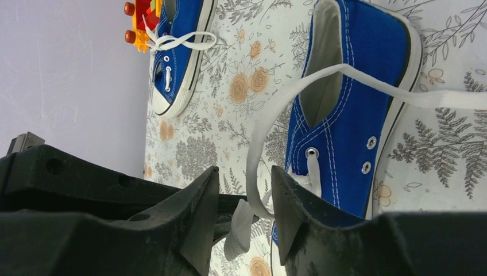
Question: Distance from the jaw tips to the shoe at (x=176, y=45) along the approach axis (cm)?
Answer: ~27.2 cm

Question: What lateral correction lines the TCP up with the shoe at (x=176, y=45) (cm)?
Answer: Left by 10.6 cm

